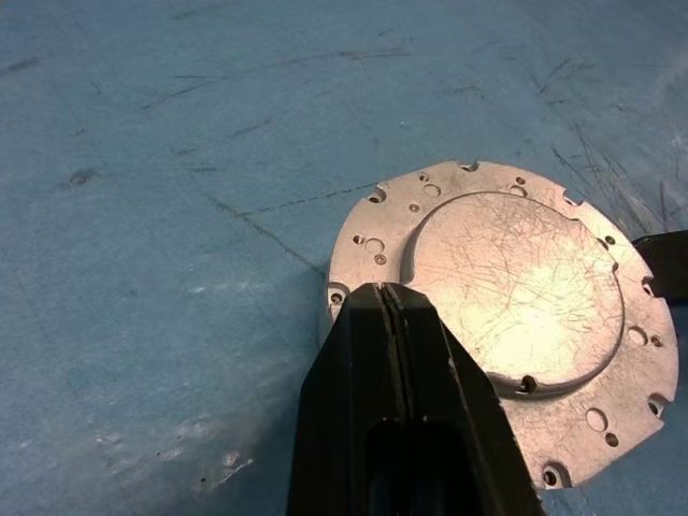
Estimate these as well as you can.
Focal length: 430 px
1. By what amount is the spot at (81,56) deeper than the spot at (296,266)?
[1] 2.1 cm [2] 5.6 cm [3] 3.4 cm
3
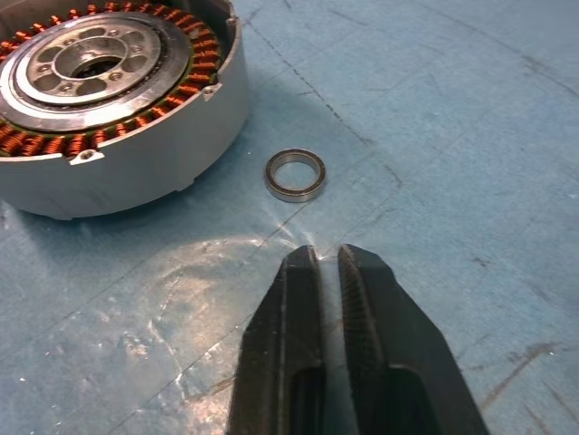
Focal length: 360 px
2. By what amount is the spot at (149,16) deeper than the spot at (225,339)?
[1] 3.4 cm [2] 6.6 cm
1
